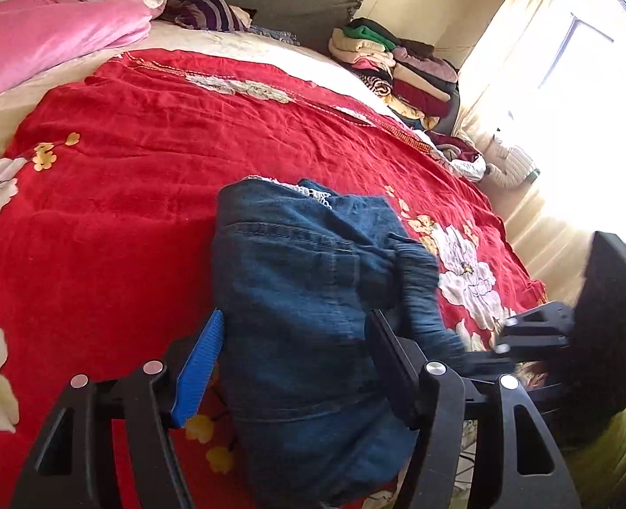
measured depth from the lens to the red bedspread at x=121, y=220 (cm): 15.2
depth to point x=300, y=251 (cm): 14.6
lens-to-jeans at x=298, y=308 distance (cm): 13.2
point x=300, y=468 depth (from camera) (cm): 9.1
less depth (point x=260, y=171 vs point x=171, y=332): point x=171, y=332
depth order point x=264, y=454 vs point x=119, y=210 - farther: point x=119, y=210
